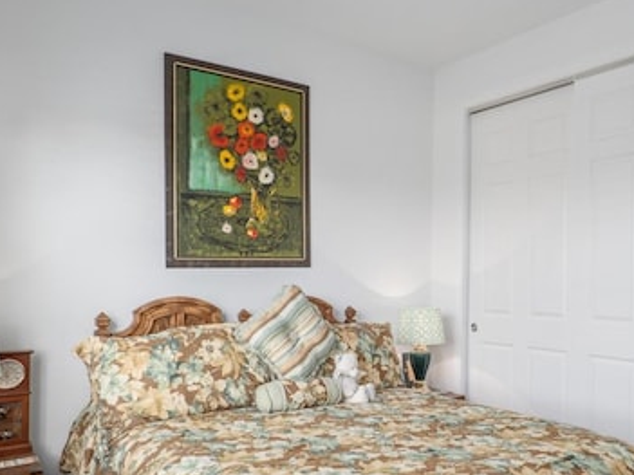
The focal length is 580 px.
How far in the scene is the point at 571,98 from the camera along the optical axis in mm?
3382

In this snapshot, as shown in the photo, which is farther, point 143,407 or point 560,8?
point 560,8

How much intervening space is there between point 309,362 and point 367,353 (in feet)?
1.36

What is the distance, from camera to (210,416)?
8.07 feet

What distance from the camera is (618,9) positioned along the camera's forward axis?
3091 millimetres

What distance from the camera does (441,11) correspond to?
3.46m

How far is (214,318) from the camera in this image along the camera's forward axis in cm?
325

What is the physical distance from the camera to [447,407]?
2.52m

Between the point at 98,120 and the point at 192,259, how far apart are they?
0.81m

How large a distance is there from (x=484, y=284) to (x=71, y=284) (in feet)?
8.20

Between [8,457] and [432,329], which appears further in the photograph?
[432,329]

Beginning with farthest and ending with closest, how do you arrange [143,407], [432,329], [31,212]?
[432,329]
[31,212]
[143,407]

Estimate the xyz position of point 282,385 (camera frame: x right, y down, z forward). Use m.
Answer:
(-0.15, 0.68, 2.66)

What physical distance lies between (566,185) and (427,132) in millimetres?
1257

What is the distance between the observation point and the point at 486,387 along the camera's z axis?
3.81m

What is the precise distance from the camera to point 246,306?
341cm

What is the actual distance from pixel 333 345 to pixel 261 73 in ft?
5.52

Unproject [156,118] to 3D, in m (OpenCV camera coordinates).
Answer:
(-0.81, -0.61, 3.24)

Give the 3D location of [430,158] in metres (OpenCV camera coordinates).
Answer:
(0.86, -0.59, 4.32)

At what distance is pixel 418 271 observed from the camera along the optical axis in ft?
13.7

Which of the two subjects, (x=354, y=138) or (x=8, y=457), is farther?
(x=354, y=138)

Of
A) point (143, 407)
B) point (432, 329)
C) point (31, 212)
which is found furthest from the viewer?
point (432, 329)

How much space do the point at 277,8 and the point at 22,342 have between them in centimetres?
222
